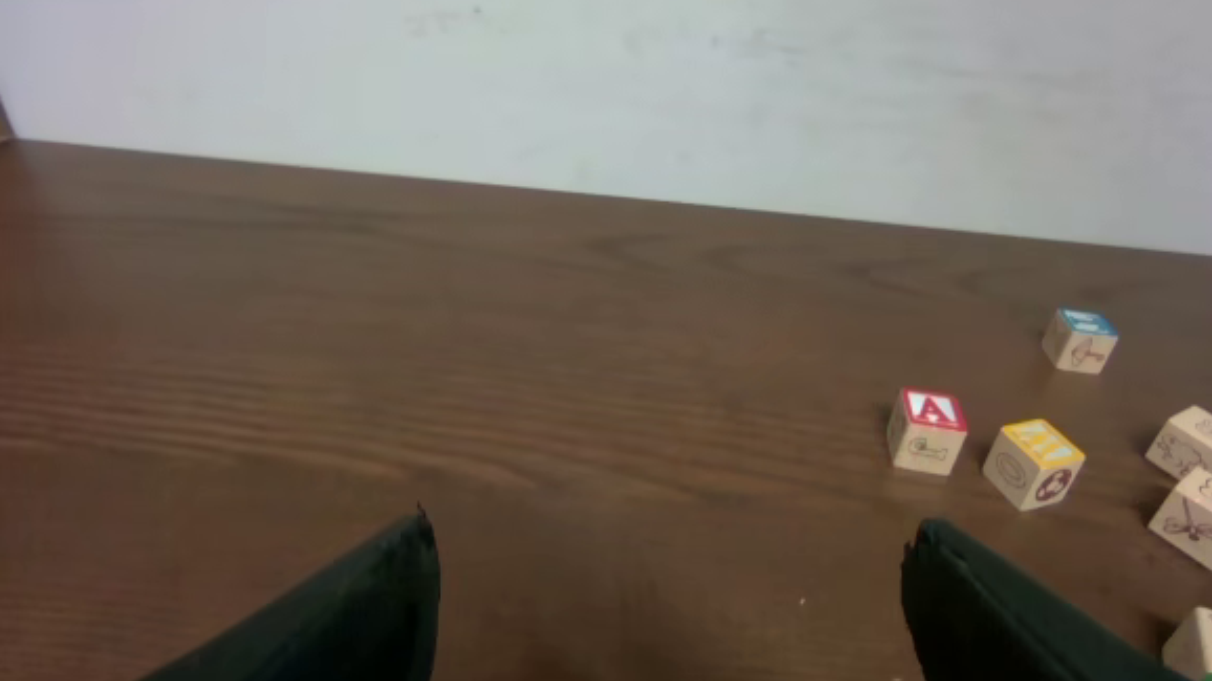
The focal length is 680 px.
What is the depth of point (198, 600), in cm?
25.2
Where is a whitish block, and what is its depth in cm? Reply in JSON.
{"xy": [927, 424], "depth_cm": 33.7}
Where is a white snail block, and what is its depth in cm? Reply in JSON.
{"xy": [1206, 516], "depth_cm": 30.9}
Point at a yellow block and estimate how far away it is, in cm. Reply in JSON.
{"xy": [1034, 434], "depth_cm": 33.8}
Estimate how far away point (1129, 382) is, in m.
0.440
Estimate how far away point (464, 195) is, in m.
0.577
